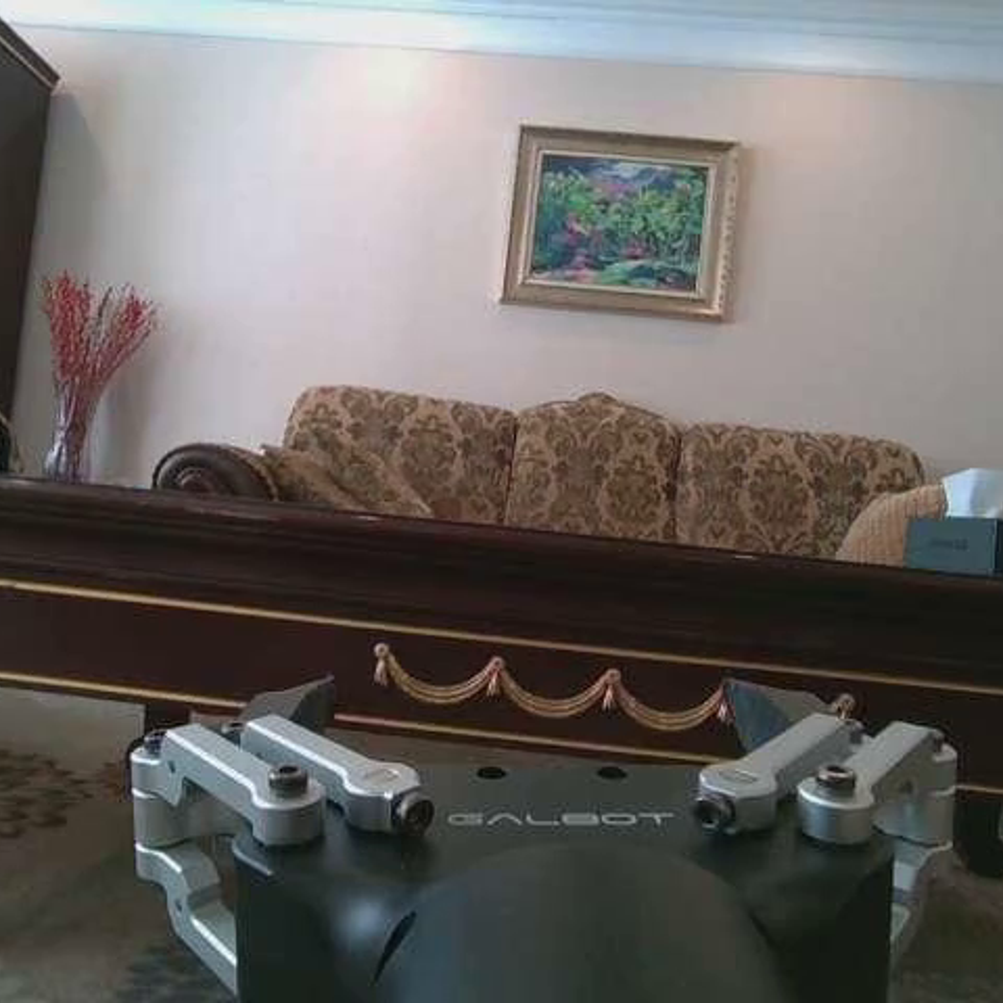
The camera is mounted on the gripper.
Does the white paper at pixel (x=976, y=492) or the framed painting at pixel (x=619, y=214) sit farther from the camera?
the framed painting
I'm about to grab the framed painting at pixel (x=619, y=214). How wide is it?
2.6 feet
